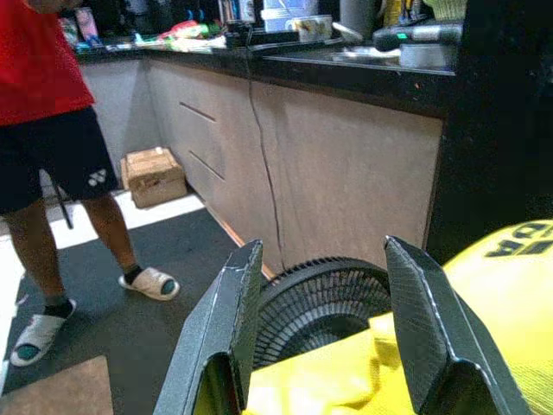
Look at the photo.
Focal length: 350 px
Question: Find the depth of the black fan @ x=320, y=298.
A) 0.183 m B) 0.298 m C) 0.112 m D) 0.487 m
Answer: D

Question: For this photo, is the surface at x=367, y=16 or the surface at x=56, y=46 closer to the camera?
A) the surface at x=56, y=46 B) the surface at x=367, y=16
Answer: A

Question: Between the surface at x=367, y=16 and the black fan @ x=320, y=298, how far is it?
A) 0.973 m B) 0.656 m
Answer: A

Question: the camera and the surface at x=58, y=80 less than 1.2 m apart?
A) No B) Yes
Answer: B

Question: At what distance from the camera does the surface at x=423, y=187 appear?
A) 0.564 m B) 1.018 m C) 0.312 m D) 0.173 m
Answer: A

